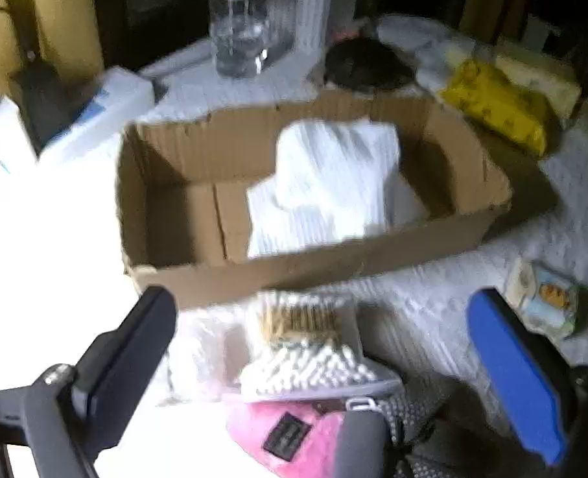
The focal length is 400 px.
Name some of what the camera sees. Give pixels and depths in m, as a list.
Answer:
- white folded cloth (334, 182): 0.279 m

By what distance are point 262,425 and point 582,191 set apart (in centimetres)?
40.7

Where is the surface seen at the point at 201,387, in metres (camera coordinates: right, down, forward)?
(-0.051, 0.082, 0.203)

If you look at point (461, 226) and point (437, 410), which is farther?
point (461, 226)

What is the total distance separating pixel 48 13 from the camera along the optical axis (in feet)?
0.85

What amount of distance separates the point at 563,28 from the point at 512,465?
1.17 m

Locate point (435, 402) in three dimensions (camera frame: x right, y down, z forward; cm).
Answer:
(7.5, 9.2, 19.7)

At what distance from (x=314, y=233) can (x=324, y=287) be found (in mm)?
39

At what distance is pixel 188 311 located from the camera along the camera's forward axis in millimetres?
255

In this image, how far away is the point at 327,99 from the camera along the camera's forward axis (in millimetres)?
294

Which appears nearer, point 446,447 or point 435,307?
point 446,447

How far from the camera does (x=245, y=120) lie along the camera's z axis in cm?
28.8

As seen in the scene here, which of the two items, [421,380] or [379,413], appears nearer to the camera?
[379,413]

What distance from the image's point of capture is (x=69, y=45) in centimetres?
30.5

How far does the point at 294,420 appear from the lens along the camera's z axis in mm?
192

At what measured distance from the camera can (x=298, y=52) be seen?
0.48 meters

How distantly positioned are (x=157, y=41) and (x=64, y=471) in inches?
21.68

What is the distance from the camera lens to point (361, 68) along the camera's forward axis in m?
0.40
